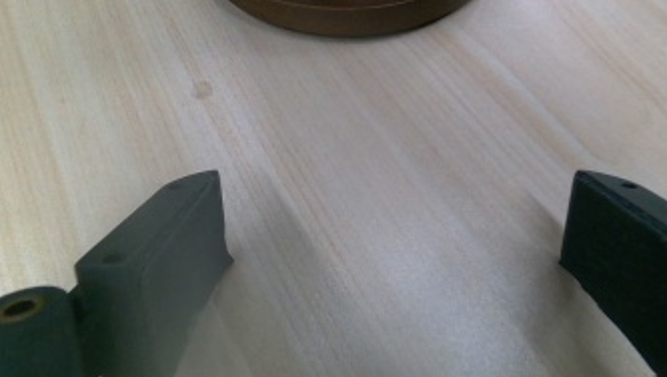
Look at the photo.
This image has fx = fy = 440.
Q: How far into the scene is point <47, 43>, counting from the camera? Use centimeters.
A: Close to 14.1 cm.
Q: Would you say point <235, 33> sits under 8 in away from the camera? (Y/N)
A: Y
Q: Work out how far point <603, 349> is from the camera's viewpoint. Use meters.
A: 0.092 m from the camera.
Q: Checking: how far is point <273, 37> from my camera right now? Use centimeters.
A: Point <273, 37> sits about 13.7 cm away.
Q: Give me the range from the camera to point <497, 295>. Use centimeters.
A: The depth is 9.8 cm.
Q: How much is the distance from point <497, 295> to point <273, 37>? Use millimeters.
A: 100 mm or so.
